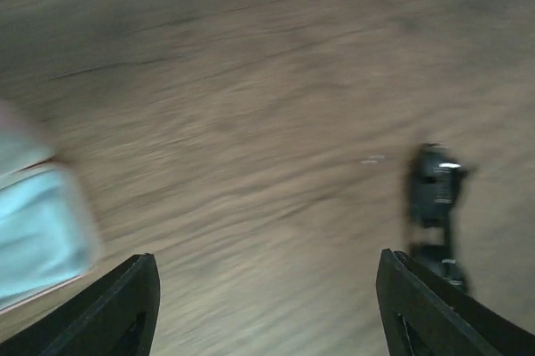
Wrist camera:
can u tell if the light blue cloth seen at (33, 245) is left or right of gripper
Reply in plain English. Relative to my fingers, the light blue cloth seen at (33, 245) is on my left.
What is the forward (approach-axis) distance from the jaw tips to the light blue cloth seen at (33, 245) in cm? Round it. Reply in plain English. The light blue cloth seen at (33, 245) lies ahead of the gripper tips, along the gripper axis, by 8 cm.
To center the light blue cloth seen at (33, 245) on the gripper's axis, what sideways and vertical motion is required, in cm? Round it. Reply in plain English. The alignment correction needed for the light blue cloth seen at (33, 245) in the gripper's own frame is 13 cm to the left and 6 cm down.
